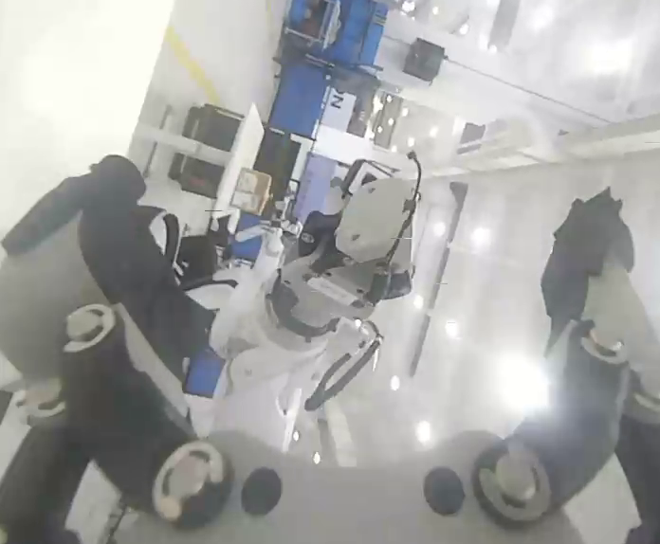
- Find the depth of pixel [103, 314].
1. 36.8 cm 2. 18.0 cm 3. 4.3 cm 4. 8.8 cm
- 4.
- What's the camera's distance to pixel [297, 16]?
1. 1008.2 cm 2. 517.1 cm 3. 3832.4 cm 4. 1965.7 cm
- 2.
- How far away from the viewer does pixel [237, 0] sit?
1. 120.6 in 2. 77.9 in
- 1.
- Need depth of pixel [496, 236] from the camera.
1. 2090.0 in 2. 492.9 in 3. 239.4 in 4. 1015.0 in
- 3.
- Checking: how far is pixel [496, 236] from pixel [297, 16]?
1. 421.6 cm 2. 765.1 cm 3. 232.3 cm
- 1.
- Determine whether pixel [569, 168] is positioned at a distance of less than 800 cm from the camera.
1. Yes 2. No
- 1.
